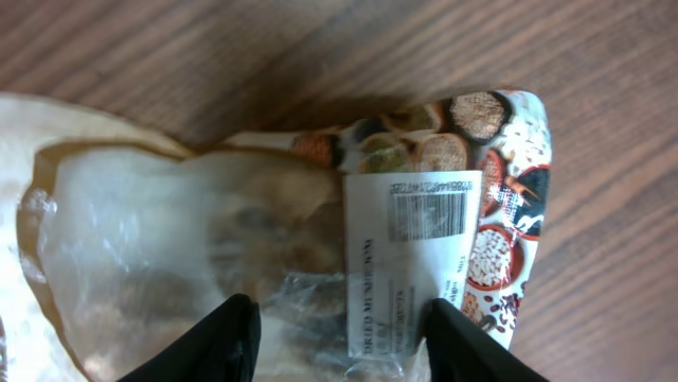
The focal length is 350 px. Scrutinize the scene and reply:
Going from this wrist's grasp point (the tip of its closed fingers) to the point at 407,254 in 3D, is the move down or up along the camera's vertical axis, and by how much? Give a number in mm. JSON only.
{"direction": "up", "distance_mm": 18}

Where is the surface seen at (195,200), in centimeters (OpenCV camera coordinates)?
(-4.5, 0.2, 10.7)

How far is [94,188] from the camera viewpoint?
0.106 metres

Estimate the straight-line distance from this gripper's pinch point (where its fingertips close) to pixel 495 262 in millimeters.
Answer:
48

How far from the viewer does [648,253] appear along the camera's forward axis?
0.444 feet

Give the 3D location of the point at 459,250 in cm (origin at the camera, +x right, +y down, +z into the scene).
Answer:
(3.1, 1.5, 9.0)

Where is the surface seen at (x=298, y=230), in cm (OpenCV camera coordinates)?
(-1.2, 1.1, 10.1)

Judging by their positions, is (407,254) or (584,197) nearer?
(407,254)

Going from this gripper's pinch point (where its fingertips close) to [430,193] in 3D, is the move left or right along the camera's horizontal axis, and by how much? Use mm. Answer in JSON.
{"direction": "right", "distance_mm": 23}

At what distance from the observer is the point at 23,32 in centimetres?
9.4

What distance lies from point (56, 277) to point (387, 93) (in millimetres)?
125

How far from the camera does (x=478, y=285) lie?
0.100 meters

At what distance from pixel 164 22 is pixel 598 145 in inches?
5.58

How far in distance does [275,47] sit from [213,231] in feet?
0.194

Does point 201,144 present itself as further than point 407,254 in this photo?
Yes

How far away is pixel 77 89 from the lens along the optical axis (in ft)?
0.328

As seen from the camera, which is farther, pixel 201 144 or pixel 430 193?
pixel 201 144

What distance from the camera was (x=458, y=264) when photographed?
3.57 inches

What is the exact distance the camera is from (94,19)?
0.093m

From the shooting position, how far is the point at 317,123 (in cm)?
10.8

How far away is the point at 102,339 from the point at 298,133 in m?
0.102

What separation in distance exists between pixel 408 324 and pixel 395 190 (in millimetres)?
36

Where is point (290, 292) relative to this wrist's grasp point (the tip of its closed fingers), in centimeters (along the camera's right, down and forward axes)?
(-1.4, -0.4, 0.8)

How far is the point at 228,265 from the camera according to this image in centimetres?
11.0

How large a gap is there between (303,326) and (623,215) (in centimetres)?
12.4
